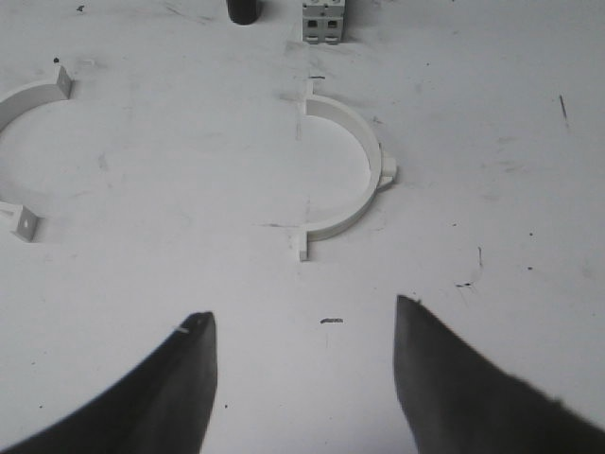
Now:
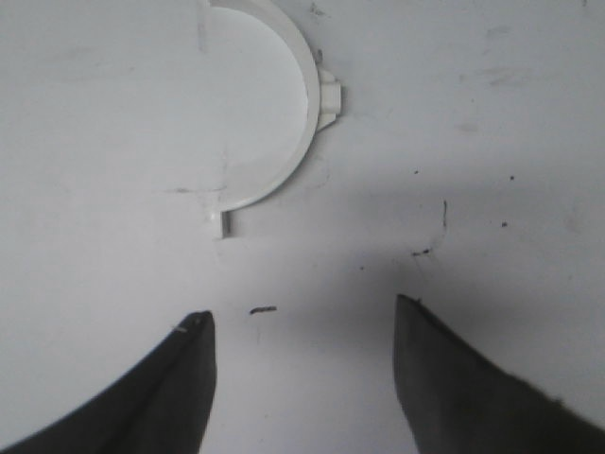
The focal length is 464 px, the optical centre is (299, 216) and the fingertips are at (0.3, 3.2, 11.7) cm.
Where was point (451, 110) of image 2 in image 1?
[477, 185]
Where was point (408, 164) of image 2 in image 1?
[448, 219]
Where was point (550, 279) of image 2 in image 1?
[576, 315]
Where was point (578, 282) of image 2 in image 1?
[598, 318]
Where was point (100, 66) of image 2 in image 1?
[226, 143]
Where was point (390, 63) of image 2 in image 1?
[431, 153]
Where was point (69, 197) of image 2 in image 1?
[190, 224]
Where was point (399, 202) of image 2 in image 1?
[442, 245]
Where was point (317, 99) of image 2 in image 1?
[379, 166]
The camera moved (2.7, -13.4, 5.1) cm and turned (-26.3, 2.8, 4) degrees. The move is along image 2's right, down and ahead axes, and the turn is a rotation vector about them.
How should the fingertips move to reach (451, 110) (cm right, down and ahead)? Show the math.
Same point in image 1: (477, 185)
Lens distortion: small
Without the rotation = (477, 185) rotated by (26.3, -2.8, -4) degrees = (466, -65)
Parallax in y = -65 - 110 = -175 px
Pixels from centre = -65 - 216 = -281 px
Depth = (focal length * move down - pixels from centre * move ahead) / parallax = (464 * (-13.4) - (-281) * 5.1) / (-175) = (-6217.6 - (-1433.1)) / (-175) = -4784.5 / (-175) = 27.3 cm
Right of the camera = (x - centre x) * depth / focal length = (451 - 299) * 27.3 / 464 = 8.9 cm
Down from the camera = (y - centre y) * depth / focal length = (110 - 216) * 27.3 / 464 = -6.2 cm
From the fingertips = (right, down, depth) - fingertips = (8.9, -6.2, 27.3) - (0.3, 3.2, 11.7) = (8.6, -9.4, 15.6) cm
Between the fingers? no
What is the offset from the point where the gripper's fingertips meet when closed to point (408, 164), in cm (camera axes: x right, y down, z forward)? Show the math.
Same point in image 1: (448, 219)
Lens distortion: small
Without the rotation = (448, 219) rotated by (26.3, -2.8, -4) degrees = (431, -19)
Parallax in y = -19 - 164 = -183 px
Pixels from centre = -19 - 216 = -235 px
Depth = (focal length * move down - pixels from centre * move ahead) / parallax = (464 * (-13.4) - (-235) * 5.1) / (-183) = (-6217.6 - (-1198.5)) / (-183) = -5019.1 / (-183) = 27.4 cm
Right of the camera = (x - centre x) * depth / focal length = (408 - 299) * 27.4 / 464 = 6.4 cm
Down from the camera = (y - centre y) * depth / focal length = (164 - 216) * 27.4 / 464 = -3.1 cm
From the fingertips = (right, down, depth) - fingertips = (6.4, -3.1, 27.4) - (0.3, 3.2, 11.7) = (6.1, -6.3, 15.7) cm
Between the fingers? no
